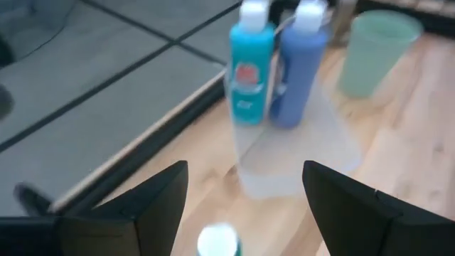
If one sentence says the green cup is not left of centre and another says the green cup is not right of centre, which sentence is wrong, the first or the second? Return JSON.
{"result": "the second"}
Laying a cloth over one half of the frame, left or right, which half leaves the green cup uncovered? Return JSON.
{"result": "left"}
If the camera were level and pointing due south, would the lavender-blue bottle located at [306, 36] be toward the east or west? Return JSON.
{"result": "west"}
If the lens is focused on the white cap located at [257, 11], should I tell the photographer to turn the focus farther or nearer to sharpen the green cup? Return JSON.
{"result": "farther"}
